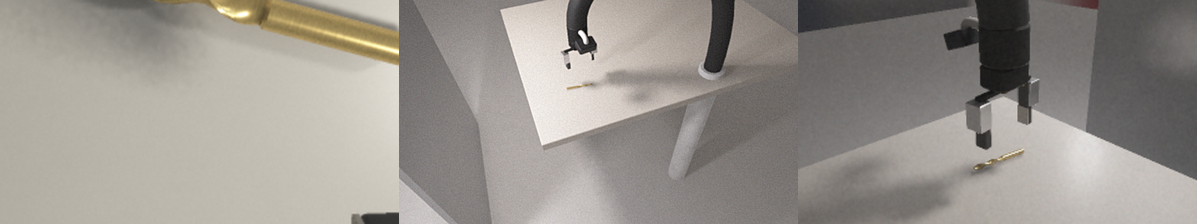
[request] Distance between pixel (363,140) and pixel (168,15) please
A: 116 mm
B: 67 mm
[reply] B
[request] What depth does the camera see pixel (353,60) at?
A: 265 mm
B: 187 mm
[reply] B
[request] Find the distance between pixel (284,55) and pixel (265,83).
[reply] 9 mm.
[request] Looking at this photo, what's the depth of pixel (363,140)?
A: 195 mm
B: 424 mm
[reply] A
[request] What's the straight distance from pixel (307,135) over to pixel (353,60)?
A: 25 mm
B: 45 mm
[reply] A
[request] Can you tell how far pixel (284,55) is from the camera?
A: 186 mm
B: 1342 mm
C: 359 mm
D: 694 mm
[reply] A
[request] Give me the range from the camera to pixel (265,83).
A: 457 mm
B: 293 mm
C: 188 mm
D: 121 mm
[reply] C
